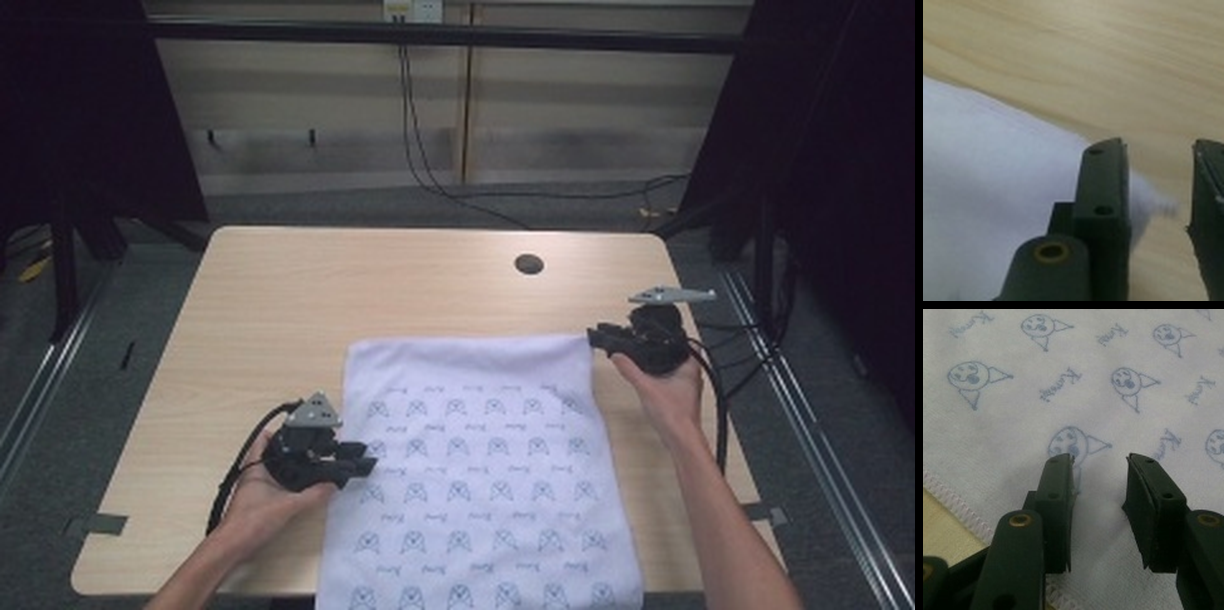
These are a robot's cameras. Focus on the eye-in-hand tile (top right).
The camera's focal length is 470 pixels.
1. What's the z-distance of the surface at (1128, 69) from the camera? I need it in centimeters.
Roughly 23.6 cm.
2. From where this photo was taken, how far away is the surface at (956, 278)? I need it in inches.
Roughly 7.2 in.
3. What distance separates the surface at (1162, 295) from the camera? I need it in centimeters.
Roughly 16.9 cm.
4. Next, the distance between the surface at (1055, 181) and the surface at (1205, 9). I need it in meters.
Roughly 0.140 m.
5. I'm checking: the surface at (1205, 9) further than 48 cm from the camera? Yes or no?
No.
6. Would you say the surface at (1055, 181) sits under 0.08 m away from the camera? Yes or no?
No.
